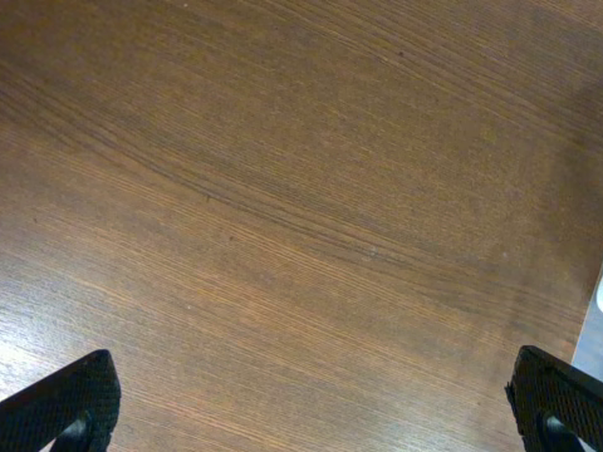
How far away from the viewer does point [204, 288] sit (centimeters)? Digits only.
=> 34.9
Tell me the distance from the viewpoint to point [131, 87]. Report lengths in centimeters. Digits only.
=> 34.6
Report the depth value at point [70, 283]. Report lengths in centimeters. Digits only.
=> 34.8
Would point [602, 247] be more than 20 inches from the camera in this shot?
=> no
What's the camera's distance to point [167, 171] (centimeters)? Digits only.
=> 34.8
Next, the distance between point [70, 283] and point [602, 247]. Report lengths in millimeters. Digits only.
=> 463
